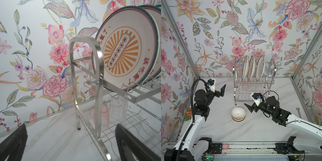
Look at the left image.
Lateral offset, tool tip to the orange sunburst plate at pixel x=123, y=51? Measure in centimetres. Roughly is fine.
right: 14
Work out whether, in its camera frame, the gripper shifts up or down to point straight at the orange sunburst plate at pixel x=123, y=51.
up
Please report the distance between the lens and the orange sunburst plate at pixel x=123, y=51. Measure in centimetres. Roughly is fine.
24
